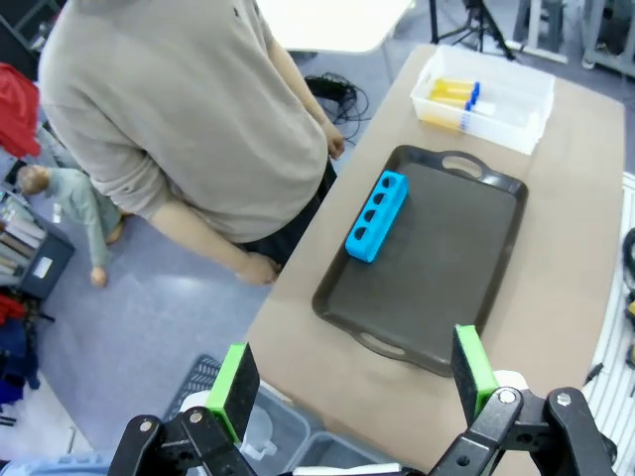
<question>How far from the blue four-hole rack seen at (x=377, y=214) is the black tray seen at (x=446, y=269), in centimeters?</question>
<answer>15.7 cm.</answer>
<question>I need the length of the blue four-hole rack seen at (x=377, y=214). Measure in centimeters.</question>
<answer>17.7 cm.</answer>
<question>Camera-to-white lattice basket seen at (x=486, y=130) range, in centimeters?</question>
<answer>66.5 cm.</answer>
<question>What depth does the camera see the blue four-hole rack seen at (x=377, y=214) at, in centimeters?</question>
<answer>63.5 cm.</answer>
